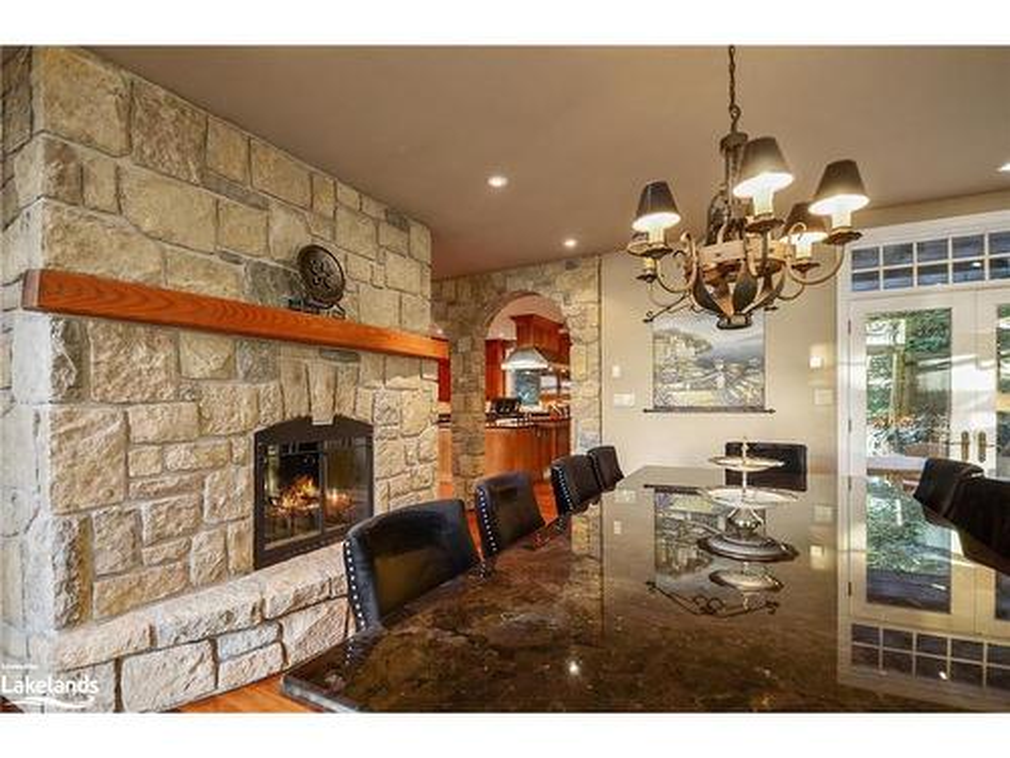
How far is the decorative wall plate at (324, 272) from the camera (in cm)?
259.5
